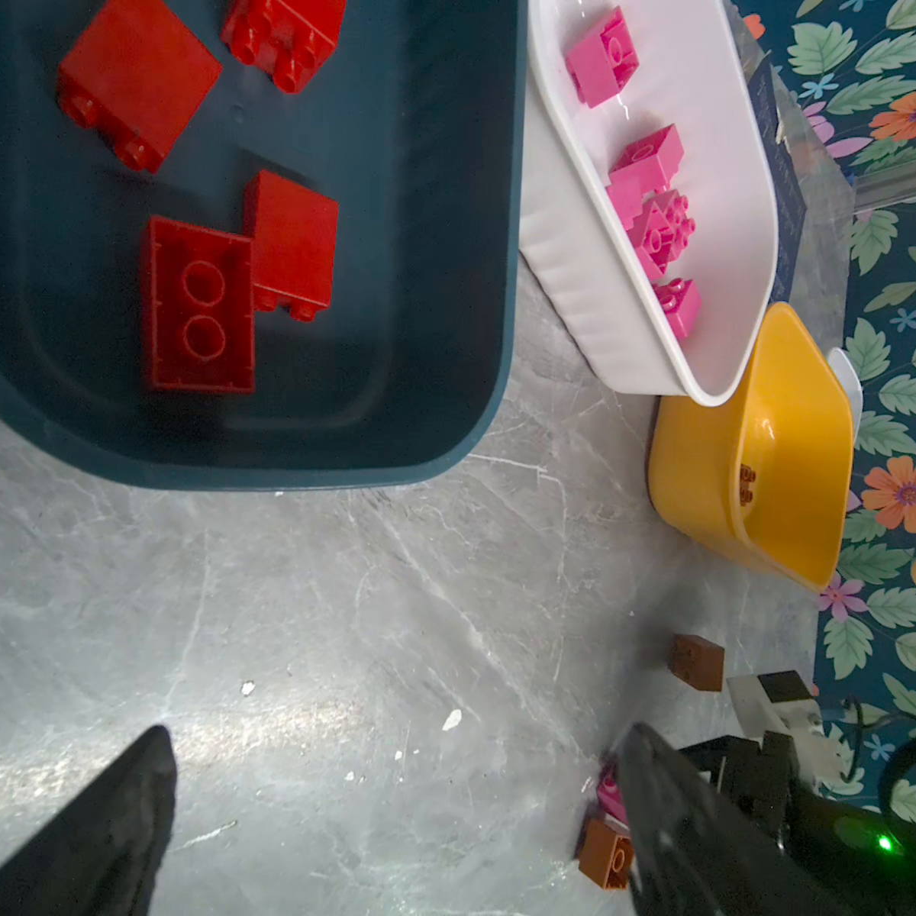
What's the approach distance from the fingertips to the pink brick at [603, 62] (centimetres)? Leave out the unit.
28.6
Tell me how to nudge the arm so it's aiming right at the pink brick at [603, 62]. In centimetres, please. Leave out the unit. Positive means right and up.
+10.7, +14.5
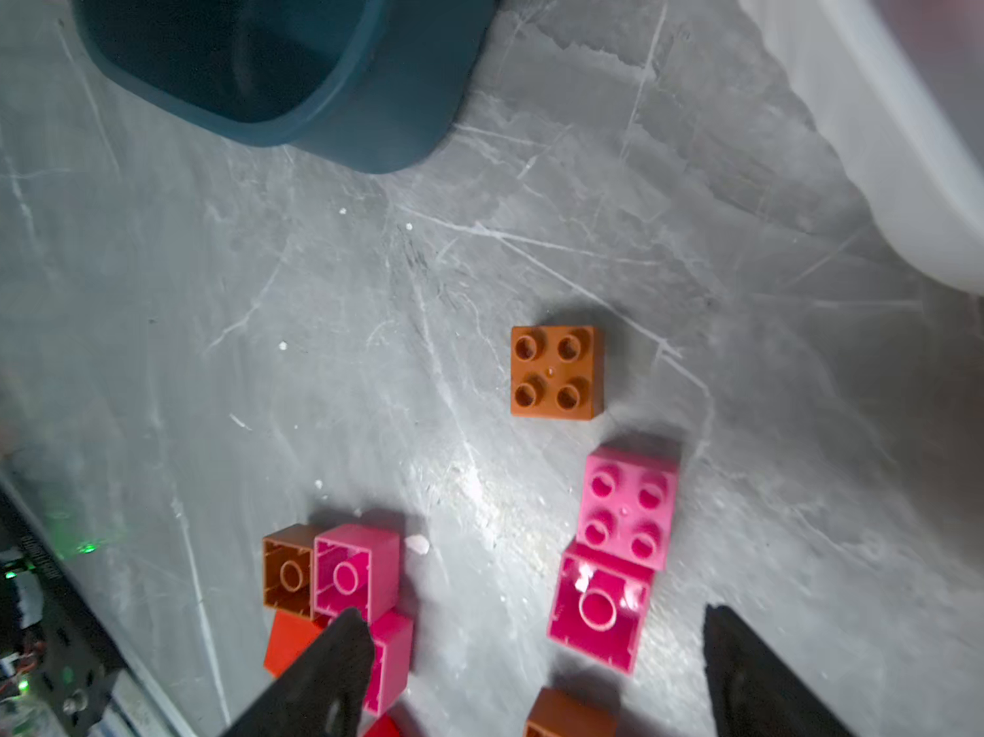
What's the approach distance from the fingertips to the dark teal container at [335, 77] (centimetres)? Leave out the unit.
8.9
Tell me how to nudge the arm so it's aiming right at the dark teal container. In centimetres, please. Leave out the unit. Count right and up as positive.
-5.9, +10.5
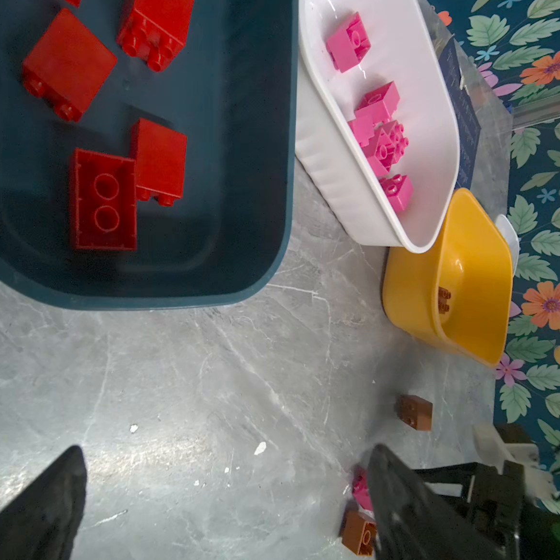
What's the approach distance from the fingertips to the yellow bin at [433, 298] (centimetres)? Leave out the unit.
21.6
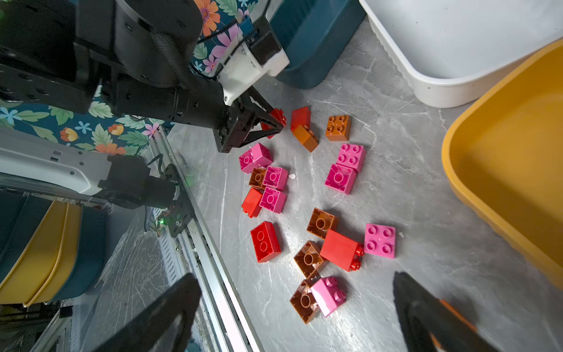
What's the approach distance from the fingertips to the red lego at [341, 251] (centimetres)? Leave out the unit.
10.6
